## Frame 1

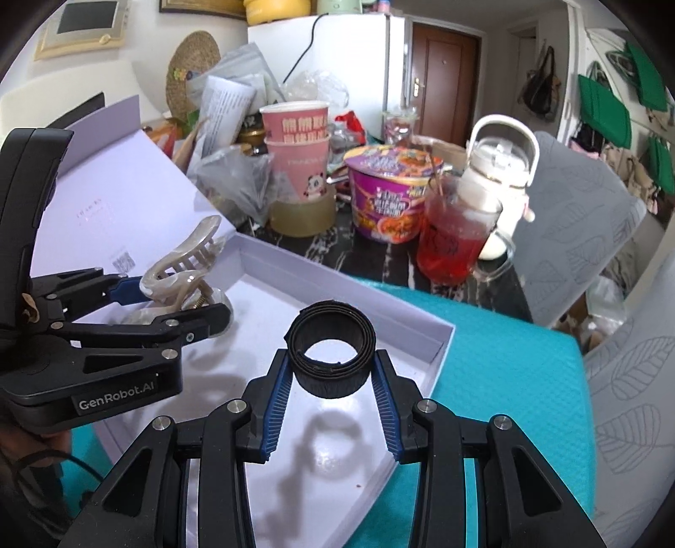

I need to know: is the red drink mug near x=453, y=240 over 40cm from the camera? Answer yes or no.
no
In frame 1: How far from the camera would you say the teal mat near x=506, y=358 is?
19.8cm
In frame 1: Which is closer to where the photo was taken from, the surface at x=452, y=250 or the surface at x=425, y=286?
the surface at x=452, y=250
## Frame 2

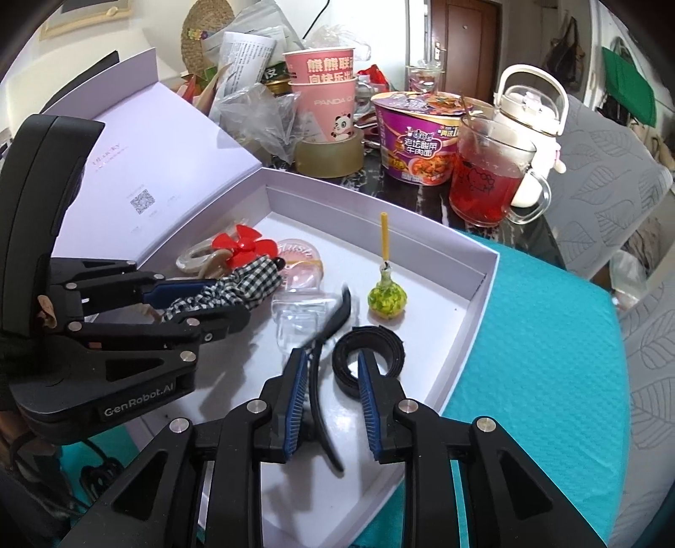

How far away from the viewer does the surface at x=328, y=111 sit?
25.9cm
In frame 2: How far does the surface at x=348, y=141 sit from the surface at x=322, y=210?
15.1cm
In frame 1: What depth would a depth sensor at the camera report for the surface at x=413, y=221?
32.0cm
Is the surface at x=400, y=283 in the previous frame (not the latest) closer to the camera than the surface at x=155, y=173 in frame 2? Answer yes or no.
no
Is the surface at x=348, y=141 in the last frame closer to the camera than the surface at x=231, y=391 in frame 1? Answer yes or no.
no
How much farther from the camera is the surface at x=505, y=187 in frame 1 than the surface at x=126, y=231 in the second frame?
8.1cm
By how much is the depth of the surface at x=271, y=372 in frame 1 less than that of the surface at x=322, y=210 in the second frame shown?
11.9cm
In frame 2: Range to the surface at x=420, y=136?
24.6cm
